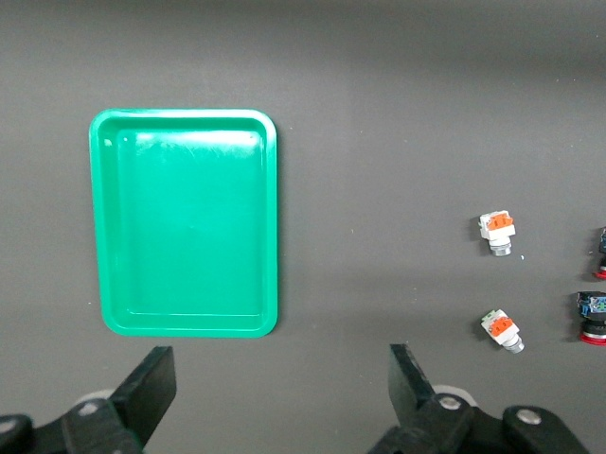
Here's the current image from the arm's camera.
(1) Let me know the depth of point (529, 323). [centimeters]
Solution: ~57.1 cm
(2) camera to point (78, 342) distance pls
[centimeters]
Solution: ~58.7 cm
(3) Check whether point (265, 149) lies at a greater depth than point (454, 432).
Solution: yes
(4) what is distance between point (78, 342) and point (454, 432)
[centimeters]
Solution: ~65.2 cm
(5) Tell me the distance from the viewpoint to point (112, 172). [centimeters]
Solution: ~53.7 cm
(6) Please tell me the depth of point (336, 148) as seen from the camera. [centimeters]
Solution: ~53.7 cm
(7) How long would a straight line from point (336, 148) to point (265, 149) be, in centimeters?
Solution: ~10.4 cm
